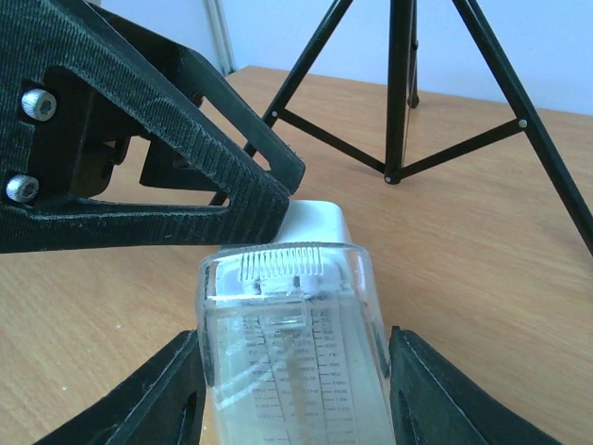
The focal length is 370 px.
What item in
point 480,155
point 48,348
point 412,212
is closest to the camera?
point 48,348

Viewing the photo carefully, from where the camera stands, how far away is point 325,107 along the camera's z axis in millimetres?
622

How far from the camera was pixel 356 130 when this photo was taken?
0.553m

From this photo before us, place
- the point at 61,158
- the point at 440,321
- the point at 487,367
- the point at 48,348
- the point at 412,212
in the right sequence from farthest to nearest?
the point at 412,212 → the point at 48,348 → the point at 440,321 → the point at 487,367 → the point at 61,158

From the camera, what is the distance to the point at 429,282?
1.083 ft

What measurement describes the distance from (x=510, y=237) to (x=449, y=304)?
10.7 cm

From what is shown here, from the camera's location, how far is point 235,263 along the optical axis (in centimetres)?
9.2

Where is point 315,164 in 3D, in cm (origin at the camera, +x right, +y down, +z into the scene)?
(2.5, -7.8, 49.8)

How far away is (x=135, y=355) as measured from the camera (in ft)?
1.016

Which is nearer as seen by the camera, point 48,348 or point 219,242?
point 219,242

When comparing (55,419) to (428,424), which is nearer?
(428,424)

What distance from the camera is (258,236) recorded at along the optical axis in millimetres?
103

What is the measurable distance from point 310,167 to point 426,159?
17.1 cm

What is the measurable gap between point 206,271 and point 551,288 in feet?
1.061

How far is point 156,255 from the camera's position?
0.401 meters

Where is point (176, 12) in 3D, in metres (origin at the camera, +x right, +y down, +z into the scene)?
(-0.239, -0.419, 0.730)

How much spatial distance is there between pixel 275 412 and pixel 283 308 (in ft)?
0.095

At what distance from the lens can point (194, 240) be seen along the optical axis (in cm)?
10.1

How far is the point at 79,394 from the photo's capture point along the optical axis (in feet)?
0.950

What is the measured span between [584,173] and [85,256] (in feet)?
1.870

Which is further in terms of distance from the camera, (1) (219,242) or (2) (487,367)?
(2) (487,367)

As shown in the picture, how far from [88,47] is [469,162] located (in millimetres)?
461

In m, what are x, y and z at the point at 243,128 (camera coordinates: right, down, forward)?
(-0.023, -0.041, 0.163)
